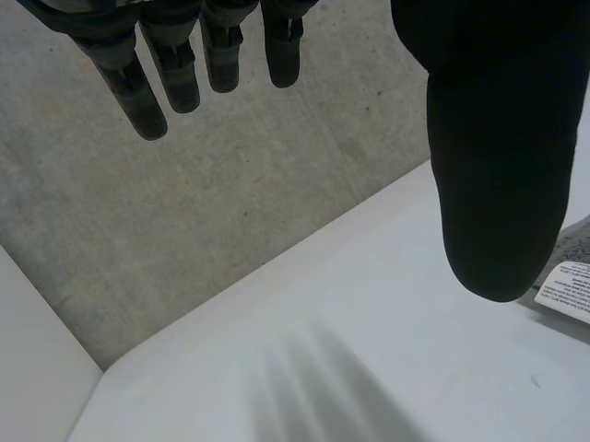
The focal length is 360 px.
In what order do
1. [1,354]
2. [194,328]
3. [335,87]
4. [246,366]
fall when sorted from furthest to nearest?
[335,87], [194,328], [1,354], [246,366]

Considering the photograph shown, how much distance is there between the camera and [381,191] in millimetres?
712

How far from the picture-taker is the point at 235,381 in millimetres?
367

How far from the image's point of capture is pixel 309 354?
338mm

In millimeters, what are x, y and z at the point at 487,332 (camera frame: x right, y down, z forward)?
(131, 75, 246)

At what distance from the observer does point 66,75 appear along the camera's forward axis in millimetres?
577

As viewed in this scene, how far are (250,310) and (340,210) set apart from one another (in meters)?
0.291

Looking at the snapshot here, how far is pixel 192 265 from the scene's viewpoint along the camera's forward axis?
65.6 centimetres

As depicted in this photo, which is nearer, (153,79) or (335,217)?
(153,79)

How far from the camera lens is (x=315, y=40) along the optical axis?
2.180ft

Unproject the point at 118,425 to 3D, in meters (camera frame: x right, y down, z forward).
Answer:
(-0.207, 0.236, 0.419)

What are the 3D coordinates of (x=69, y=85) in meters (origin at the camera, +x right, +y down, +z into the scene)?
(-0.366, -0.225, 0.580)

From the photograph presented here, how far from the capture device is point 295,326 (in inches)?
15.80

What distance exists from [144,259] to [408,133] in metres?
0.561

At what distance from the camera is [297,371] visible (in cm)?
32.4

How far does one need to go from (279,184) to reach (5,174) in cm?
44.7

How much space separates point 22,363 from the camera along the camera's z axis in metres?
0.469

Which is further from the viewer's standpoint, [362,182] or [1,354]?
[362,182]

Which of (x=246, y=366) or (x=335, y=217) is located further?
(x=335, y=217)

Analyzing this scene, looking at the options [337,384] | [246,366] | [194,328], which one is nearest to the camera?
[337,384]

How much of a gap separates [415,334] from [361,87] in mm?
543

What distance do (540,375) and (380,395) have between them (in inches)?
3.85

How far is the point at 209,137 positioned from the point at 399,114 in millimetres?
375
